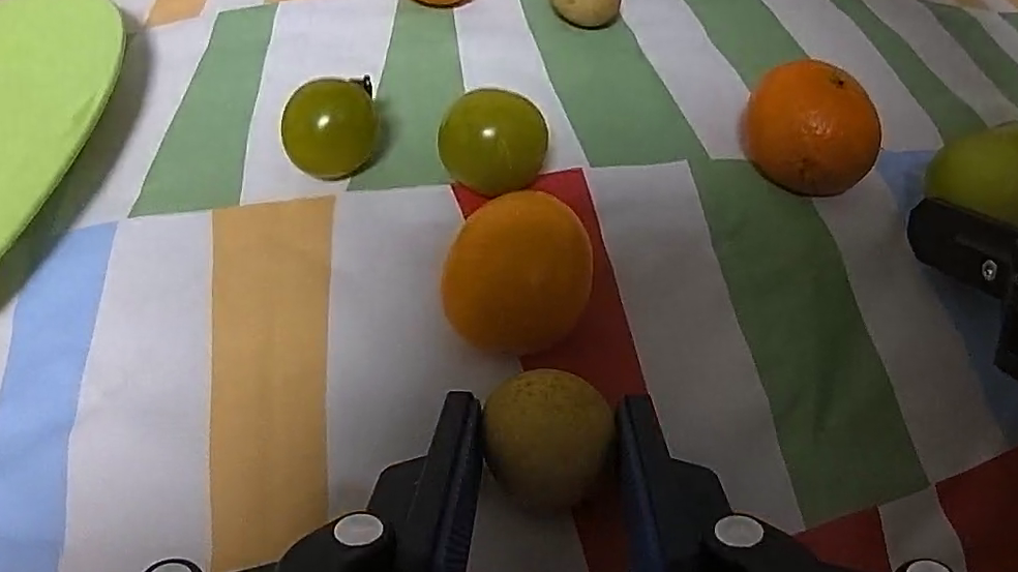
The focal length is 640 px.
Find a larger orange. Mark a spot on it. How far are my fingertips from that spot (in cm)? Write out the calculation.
Where the fingertips would meet: at (546, 417), depth: about 13.1 cm
Larger orange: at (516, 278), depth: about 12.6 cm
Forward = object depth - fingertip depth = 12.6 - 13.1 = -0.5 cm
Right of the fingertips: about -0.6 cm
Down from the fingertips: about -2.9 cm
Distance = sqrt(forward^2 + right^2 + down^2) = sqrt((-0.5)^2 + (-0.6)^2 + (-2.9)^2) = 3.0 cm
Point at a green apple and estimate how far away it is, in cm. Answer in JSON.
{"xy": [1011, 176], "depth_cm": 13.7}
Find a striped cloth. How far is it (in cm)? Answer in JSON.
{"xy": [195, 367], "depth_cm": 13.4}
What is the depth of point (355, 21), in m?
0.225
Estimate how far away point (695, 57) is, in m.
0.221
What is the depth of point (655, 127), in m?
0.195
